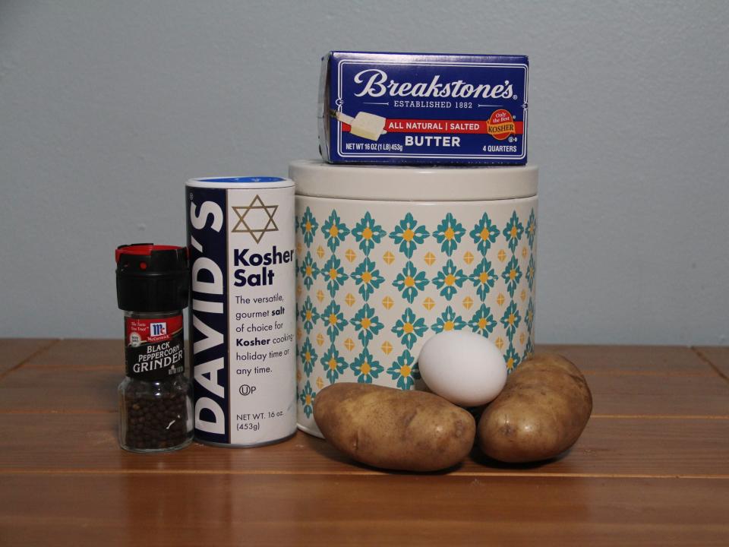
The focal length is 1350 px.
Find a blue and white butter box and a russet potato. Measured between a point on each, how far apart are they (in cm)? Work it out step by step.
Blue and white butter box: at (424, 109), depth ≈ 82.8 cm
Russet potato: at (394, 427), depth ≈ 77.7 cm
Offset across the image ≈ 19.1 cm
Depth offset = 82.8 - 77.7 = 5.1 cm
Distance = √(offset across the image² + depth offset²) = √(19.1² + 5.1²) = 19.8 cm
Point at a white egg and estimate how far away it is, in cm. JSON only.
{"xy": [462, 368], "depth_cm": 79.0}
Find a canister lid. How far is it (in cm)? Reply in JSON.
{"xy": [411, 182], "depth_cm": 81.8}
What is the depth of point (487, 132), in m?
0.835
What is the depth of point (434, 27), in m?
1.104
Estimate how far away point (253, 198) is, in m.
0.808
